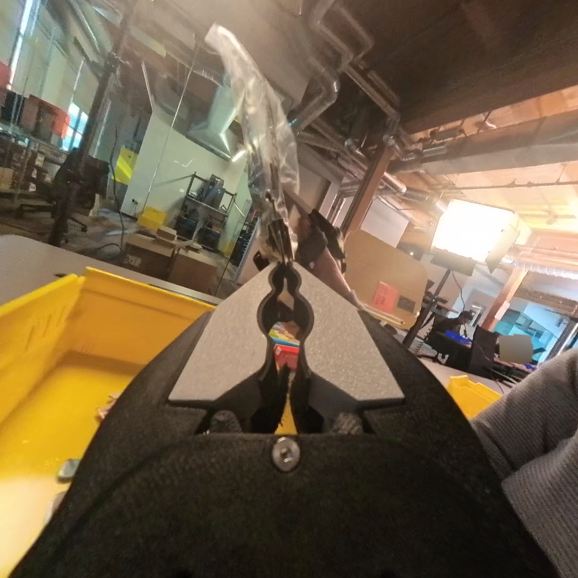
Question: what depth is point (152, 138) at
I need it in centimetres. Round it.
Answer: Estimated at 469 cm.

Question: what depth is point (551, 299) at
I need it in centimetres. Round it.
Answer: Estimated at 482 cm.

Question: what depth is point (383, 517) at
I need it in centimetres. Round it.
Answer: Estimated at 4 cm.

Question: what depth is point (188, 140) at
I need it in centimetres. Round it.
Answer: Estimated at 487 cm.

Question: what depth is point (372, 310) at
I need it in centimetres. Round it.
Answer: Estimated at 74 cm.

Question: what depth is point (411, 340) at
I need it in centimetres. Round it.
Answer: Estimated at 125 cm.

